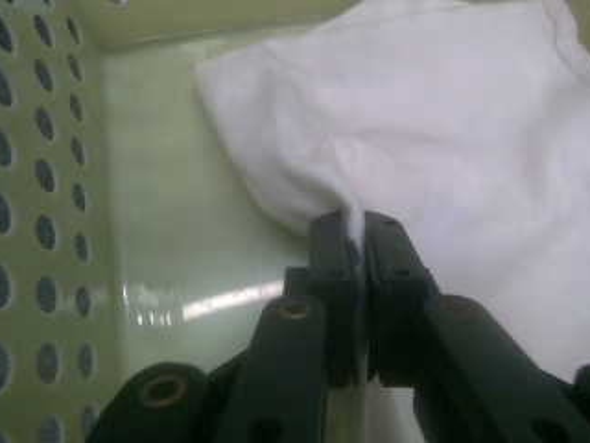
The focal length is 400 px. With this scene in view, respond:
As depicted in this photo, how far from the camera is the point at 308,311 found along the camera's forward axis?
0.071 metres

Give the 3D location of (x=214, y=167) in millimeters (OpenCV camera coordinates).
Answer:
(-28, -19, 143)

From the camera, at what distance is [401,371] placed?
0.078m

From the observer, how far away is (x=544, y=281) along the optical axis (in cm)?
9.8

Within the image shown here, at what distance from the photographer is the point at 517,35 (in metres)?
0.132

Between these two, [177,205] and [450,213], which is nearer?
[450,213]

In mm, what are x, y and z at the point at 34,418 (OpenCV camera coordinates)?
(-52, 39, 82)

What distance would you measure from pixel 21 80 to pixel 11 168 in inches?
1.00

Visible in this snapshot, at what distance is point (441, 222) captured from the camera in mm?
104

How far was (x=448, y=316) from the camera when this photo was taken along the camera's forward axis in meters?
0.068

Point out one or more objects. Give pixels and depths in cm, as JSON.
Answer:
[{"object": "white cloth", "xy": [476, 139], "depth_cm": 11.8}, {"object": "basket floor", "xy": [163, 257], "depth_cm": 13.4}]

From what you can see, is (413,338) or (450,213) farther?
(450,213)

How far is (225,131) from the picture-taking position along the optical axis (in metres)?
0.127

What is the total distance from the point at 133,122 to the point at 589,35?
18.1cm

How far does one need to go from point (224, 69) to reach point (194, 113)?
0.021m

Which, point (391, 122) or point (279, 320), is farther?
point (391, 122)

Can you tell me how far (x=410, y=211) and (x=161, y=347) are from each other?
0.280 ft

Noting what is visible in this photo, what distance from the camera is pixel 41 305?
0.299 feet
